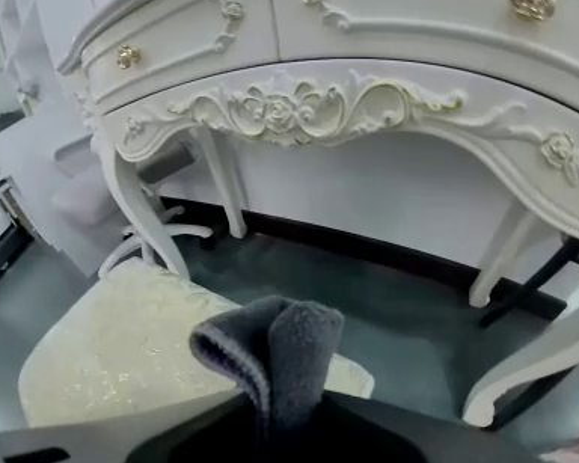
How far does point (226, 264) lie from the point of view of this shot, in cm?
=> 86.9cm
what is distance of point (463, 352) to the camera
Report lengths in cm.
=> 50.0cm
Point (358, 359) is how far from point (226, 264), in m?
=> 0.592m
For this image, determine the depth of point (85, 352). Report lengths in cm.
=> 15.6cm
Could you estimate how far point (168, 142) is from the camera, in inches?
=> 13.0in
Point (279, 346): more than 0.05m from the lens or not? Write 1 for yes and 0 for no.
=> 1
